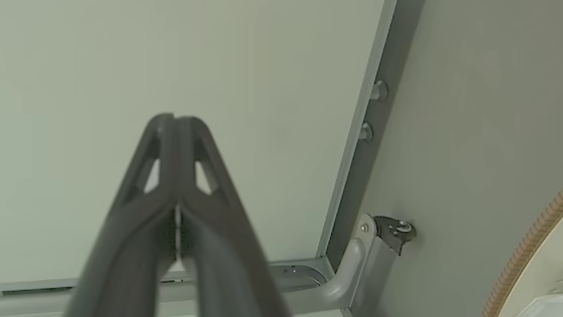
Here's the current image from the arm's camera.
range the surface at 190,44 to the surface at 139,77: 9.3 cm
the surface at 190,44 distance from lens: 71.3 cm
the surface at 329,74 to the surface at 382,34 dist: 10.0 cm
the surface at 324,250 distance from lens: 110.0 cm
depth to the surface at 405,113: 89.6 cm
